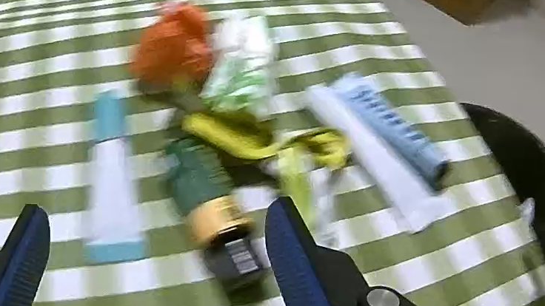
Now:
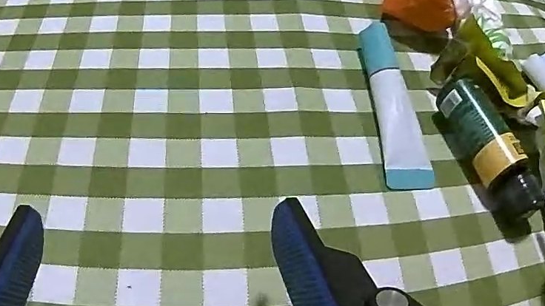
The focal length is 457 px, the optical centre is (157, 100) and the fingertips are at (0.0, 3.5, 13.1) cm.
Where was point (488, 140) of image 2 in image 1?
[193, 208]
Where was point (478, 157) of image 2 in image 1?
[186, 226]
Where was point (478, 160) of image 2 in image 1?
[186, 229]
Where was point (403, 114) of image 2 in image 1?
[114, 186]
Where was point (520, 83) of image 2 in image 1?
[273, 128]
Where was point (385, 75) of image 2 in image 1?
[105, 146]
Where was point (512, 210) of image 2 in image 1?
[225, 278]
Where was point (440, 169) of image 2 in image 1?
[153, 238]
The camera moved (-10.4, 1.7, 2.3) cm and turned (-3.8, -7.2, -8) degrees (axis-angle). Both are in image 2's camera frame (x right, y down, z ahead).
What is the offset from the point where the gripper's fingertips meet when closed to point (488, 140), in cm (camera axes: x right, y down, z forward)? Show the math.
In image 1: (193, 208)
Lens distortion: too large to triangulate
Depth ≈ 15.0 cm
Right of the camera ≈ 13.6 cm
Down from the camera ≈ 1.6 cm
Offset = (right, down, depth) − fingertips = (13.6, 1.6, 15.0) − (0.0, 3.5, 13.1) = (13.6, -1.9, 1.9) cm
If I closed now, would that point be between the fingertips? no
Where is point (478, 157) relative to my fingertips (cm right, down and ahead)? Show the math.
In image 1: (186, 226)
Lens distortion: too large to triangulate
Depth ≈ 15.2 cm
Right of the camera ≈ 13.2 cm
Down from the camera ≈ 2.4 cm
Offset = (right, down, depth) − fingertips = (13.2, 2.4, 15.2) − (0.0, 3.5, 13.1) = (13.2, -1.1, 2.1) cm
If I closed now, would that point be between the fingertips? no
